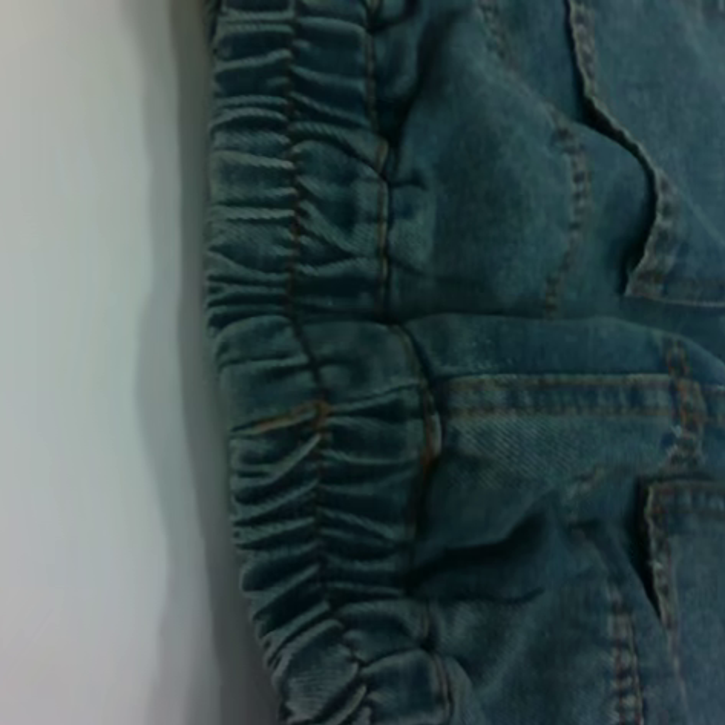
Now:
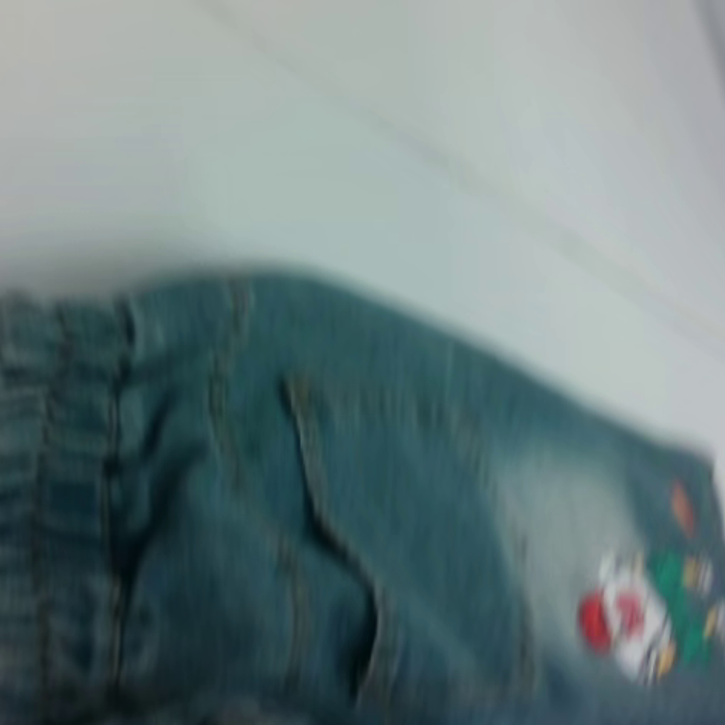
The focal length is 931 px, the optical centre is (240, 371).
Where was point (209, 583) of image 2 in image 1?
[481, 150]
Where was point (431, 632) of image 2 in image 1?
[713, 228]
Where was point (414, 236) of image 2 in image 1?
out of view
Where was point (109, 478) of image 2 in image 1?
[373, 35]
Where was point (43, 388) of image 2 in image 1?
out of view
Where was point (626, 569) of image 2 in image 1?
out of view
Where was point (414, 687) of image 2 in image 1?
[692, 283]
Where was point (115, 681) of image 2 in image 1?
[388, 245]
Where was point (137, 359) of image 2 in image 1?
out of view
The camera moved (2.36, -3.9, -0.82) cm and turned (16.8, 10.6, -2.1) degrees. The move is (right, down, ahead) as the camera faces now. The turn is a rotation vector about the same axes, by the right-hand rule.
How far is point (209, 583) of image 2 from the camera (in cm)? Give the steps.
In image 1: (481, 150)
Lens distortion: small
Without the rotation = (481, 150) rotated by (-16.8, -10.6, 2.1) degrees = (302, 435)
Shift in y = 435 - 583 = -148 px
Pixels from centre = 435 - 371 = 64 px
Depth = (focal length * move down - pixels from centre * move ahead) / shift = (931 * (-3.9) - 64 * (-0.82)) / (-148) = (-3630.9 - (-52.48)) / (-148) = -3578.42 / (-148) = 24.2 cm
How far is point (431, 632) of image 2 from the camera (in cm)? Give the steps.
In image 1: (713, 228)
Lens distortion: small
Without the rotation = (713, 228) rotated by (-16.8, -10.6, 2.1) degrees = (512, 517)
Shift in y = 517 - 632 = -115 px
Pixels from centre = 517 - 371 = 146 px
Depth = (focal length * move down - pixels from centre * move ahead) / shift = (931 * (-3.9) - 146 * (-0.82)) / (-115) = (-3630.9 - (-119.72)) / (-115) = -3511.18 / (-115) = 30.5 cm
